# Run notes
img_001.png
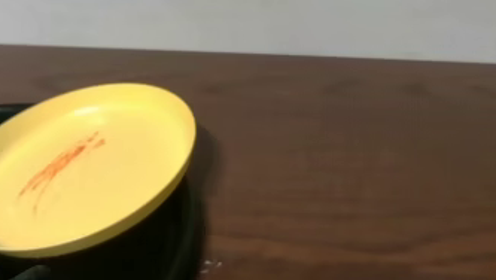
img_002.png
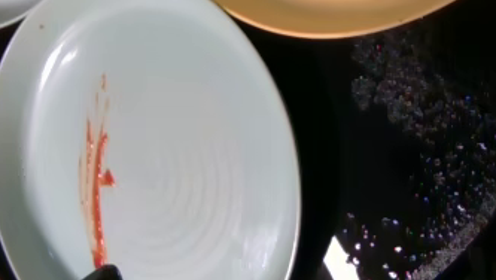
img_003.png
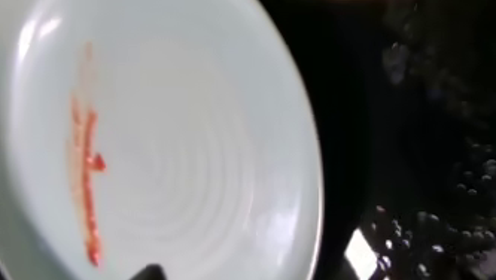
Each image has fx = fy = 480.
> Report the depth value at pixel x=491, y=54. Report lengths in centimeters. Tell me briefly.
I'd estimate 13.5 cm.
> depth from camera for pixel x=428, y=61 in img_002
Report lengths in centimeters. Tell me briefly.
16.9 cm or so.
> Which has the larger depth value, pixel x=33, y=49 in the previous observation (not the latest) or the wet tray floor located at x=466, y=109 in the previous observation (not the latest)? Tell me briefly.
Pixel x=33, y=49 in the previous observation (not the latest), it's more distant.
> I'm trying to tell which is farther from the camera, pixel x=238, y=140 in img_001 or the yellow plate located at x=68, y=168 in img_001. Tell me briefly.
Looks like pixel x=238, y=140 in img_001.
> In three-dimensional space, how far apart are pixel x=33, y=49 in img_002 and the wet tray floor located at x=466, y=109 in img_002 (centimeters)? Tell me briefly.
roughly 20.5 cm
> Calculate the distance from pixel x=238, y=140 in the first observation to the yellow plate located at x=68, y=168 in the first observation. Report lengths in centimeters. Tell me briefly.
14.8 cm
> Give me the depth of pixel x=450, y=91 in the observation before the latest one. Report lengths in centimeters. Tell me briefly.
Depth: 16.6 cm.
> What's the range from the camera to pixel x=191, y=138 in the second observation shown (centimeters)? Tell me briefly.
Approximately 22.1 cm.
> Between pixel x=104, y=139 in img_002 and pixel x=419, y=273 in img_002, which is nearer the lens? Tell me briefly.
Pixel x=419, y=273 in img_002, I think.
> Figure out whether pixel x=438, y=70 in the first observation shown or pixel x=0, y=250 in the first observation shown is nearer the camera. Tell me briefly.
That would be pixel x=0, y=250 in the first observation shown.
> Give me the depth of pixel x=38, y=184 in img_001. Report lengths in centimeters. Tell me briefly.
Depth: 38.0 cm.
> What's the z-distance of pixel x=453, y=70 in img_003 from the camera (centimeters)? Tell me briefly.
The camera is 14.1 cm from pixel x=453, y=70 in img_003.
